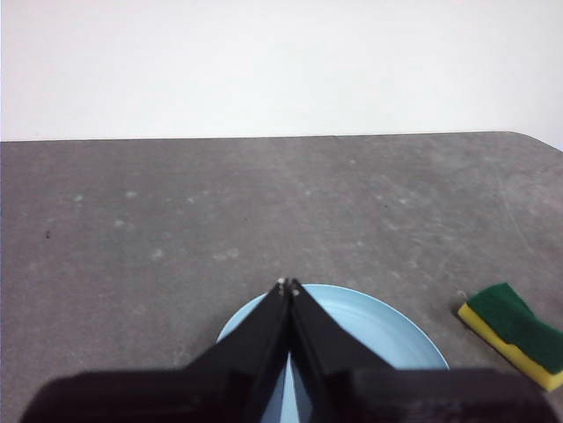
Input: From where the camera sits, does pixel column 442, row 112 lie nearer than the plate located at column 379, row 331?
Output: no
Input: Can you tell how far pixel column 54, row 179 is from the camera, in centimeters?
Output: 56.5 cm
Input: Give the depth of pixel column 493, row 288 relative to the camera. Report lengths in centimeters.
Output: 42.0 cm
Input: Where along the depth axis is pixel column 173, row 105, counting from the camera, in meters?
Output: 0.707 m
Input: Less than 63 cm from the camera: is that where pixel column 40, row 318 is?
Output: yes
